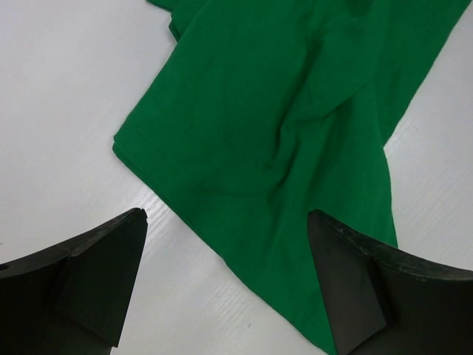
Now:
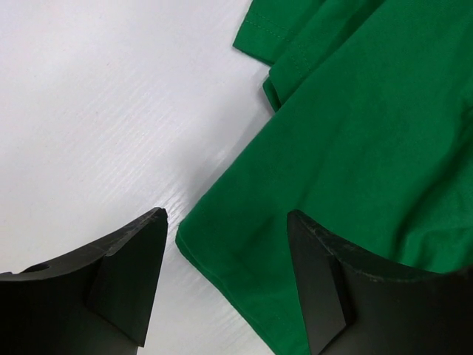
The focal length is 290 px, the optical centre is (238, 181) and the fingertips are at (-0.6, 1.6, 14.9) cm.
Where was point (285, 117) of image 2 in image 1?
[184, 45]
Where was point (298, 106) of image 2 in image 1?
[192, 36]
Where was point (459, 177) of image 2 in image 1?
[307, 79]
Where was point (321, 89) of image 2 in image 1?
[206, 23]
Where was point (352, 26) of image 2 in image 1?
out of view
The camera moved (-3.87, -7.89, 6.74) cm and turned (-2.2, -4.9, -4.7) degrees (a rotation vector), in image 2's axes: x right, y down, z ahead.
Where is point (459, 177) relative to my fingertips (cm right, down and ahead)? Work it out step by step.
Same point in image 1: (307, 79)
Lens distortion: small
Corrected for the turn = (307, 79) rotated by (2.2, 4.9, 4.7) degrees = (344, 71)
Shift in x = 344 - 459 = -115 px
Pixels from centre = 344 - 238 = 106 px
Depth = (focal length * move right - pixels from centre * move ahead) / shift = (290 * (-3.87) - 106 * 6.74) / (-115) = (-1122.3 - 714.44) / (-115) = -1836.74 / (-115) = 16.0 cm
Right of the camera ≈ 12.4 cm
Down from the camera ≈ -0.3 cm
Offset = (right, down, depth) - fingertips = (12.4, -0.3, 16.0) - (-0.6, 1.6, 14.9) = (13.0, -1.9, 1.1) cm
Is that point where the fingertips would close? no
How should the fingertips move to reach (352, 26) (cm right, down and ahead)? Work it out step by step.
Same point in image 1: out of view, so can't triangulate
Estimated depth ≈ 16.4 cm
Right of the camera = (x - centre x) * depth / focal length = (352 - 238) * 16.4 / 290 = 6.4 cm
Down from the camera = (y - centre y) * depth / focal length = (26 - 181) * 16.4 / 290 = -8.8 cm
Offset = (right, down, depth) - fingertips = (6.4, -8.8, 16.4) - (-0.6, 1.6, 14.9) = (7.0, -10.4, 1.5) cm
Is that point where the fingertips would close? no
